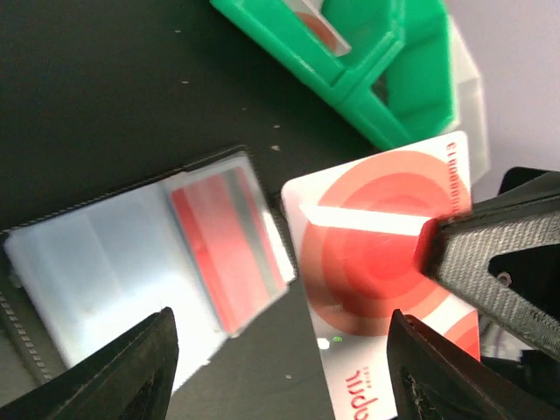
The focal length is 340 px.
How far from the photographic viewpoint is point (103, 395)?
0.192 feet

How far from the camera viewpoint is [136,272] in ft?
0.512

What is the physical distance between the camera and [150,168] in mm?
182

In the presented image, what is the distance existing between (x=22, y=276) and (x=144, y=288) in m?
0.047

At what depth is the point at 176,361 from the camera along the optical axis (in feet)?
0.314

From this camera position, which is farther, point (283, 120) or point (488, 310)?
point (283, 120)

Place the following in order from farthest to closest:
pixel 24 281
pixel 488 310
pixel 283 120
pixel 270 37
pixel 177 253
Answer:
pixel 283 120
pixel 270 37
pixel 177 253
pixel 24 281
pixel 488 310

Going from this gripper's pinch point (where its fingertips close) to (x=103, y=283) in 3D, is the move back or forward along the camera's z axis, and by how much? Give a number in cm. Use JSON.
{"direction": "forward", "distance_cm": 5.2}

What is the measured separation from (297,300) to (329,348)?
151mm

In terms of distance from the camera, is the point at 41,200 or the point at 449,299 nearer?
the point at 449,299

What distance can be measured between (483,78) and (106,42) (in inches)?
27.20

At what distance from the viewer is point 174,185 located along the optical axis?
0.592ft

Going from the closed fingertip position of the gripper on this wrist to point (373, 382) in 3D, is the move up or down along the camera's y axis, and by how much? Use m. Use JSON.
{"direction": "down", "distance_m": 0.020}

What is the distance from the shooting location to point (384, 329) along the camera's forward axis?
0.102 metres

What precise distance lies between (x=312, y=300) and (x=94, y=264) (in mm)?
103

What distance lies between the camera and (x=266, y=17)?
0.214 metres

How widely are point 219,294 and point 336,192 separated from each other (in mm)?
123

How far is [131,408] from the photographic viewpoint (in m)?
0.077

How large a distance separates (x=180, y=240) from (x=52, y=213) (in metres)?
0.057

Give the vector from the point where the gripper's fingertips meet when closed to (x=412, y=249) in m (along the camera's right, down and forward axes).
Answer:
(0.037, -0.023, 0.001)

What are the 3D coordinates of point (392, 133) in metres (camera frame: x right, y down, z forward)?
(0.102, -0.073, 0.314)

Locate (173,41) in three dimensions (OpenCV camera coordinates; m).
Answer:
(-0.064, -0.103, 0.204)

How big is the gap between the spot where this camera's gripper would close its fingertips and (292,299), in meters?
0.153

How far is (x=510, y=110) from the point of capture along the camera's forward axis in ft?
2.057

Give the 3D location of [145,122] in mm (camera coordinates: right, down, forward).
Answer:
(-73, -48, 184)

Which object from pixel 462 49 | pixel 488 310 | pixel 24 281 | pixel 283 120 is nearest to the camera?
pixel 488 310

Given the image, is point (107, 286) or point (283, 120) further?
point (283, 120)
